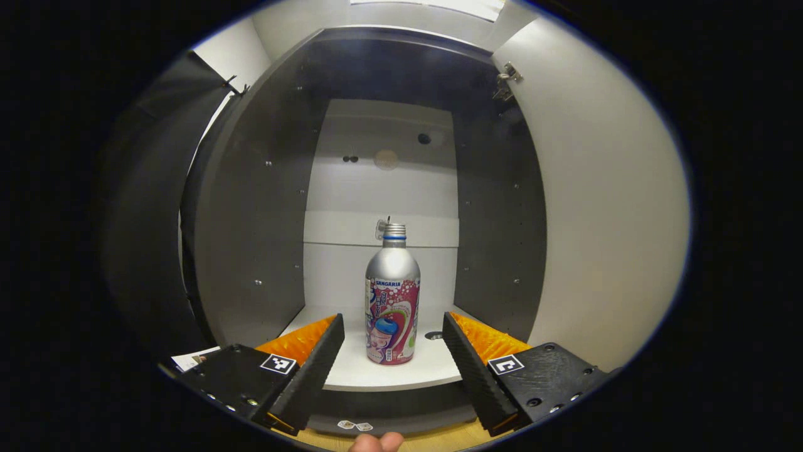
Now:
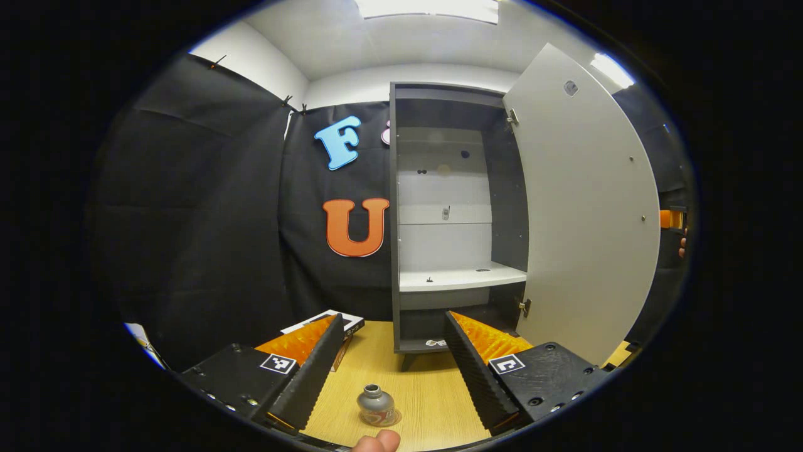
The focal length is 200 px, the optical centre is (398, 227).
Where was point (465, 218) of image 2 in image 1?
[415, 238]
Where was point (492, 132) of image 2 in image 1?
[470, 103]
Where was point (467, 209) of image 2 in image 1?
[419, 223]
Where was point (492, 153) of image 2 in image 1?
[466, 137]
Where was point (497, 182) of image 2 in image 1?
[471, 183]
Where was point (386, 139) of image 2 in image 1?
hidden
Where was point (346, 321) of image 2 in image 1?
hidden
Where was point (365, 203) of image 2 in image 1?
hidden
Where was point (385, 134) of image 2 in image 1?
hidden
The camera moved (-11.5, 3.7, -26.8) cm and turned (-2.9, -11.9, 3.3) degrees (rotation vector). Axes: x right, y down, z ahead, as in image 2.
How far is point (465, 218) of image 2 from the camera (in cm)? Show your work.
In image 1: (415, 238)
Lens distortion: small
Corrected for the turn = (415, 238) rotated by (2.9, 11.9, -3.3) degrees = (458, 226)
Shift in y = 226 − 218 = 8 px, too small to triangulate
Estimated depth ≈ 67.4 cm
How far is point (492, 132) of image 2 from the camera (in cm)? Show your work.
In image 1: (470, 103)
Lens distortion: too large to triangulate
Estimated depth ≈ 57.0 cm
